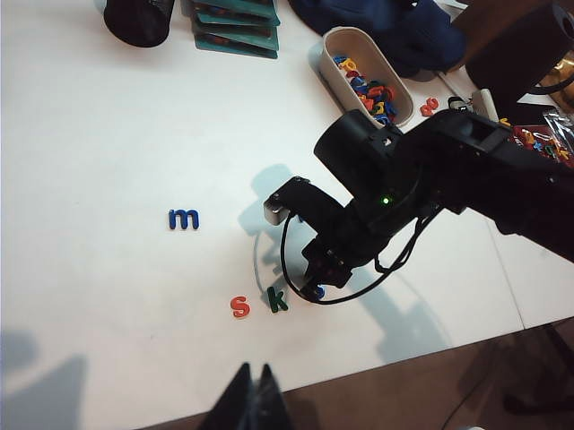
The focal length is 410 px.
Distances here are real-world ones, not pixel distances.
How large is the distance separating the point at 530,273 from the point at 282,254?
1.579 ft

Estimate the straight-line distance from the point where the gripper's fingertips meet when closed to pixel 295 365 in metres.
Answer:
0.41

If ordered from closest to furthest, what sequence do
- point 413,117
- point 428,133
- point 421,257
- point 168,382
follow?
point 428,133, point 168,382, point 421,257, point 413,117

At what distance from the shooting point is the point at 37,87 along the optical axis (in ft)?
1.55

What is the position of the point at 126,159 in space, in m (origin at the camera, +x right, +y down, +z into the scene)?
(-0.201, -0.068, 0.487)

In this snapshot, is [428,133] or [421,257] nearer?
[428,133]

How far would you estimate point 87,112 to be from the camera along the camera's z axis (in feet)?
1.60

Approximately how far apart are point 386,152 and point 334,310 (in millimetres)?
252

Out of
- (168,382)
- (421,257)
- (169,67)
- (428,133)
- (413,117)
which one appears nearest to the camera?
(428,133)

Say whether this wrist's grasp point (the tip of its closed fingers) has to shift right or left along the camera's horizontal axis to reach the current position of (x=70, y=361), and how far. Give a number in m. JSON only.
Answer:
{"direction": "left", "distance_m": 0.205}

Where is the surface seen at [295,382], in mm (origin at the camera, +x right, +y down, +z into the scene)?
(1, 192, 470)

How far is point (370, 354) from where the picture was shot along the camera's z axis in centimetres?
52.5

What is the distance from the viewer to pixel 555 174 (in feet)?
0.91

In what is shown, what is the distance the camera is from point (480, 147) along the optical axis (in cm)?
28.7

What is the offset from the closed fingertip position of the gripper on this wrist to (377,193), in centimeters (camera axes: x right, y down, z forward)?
(8.3, -5.8, 26.8)

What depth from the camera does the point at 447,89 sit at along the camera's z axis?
81.5 centimetres

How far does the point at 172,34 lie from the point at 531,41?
662 millimetres

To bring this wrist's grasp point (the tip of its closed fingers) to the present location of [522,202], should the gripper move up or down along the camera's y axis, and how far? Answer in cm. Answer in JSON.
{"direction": "up", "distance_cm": 4.7}

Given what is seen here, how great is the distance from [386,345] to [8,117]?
52.5 centimetres

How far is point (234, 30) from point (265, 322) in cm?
43.0

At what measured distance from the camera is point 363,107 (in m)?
0.62

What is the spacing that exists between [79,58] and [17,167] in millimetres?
165

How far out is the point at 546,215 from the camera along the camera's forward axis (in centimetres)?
27.1

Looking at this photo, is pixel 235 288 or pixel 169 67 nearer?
pixel 235 288

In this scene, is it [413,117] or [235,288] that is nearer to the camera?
[235,288]

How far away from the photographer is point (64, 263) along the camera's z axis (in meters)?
0.42

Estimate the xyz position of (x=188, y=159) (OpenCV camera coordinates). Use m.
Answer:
(-0.135, -0.072, 0.520)
